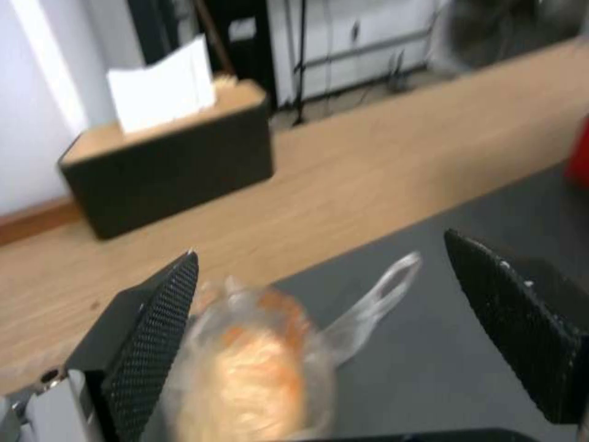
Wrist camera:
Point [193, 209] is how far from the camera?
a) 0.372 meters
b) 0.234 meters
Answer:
a
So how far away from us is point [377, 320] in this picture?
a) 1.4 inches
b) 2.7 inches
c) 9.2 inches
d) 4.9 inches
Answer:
c
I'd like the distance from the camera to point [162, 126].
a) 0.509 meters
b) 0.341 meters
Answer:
b
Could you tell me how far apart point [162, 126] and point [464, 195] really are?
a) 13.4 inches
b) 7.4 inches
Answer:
a
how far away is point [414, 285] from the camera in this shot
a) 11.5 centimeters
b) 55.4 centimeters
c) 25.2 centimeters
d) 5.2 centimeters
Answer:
c
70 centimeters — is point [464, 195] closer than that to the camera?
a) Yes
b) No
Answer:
a
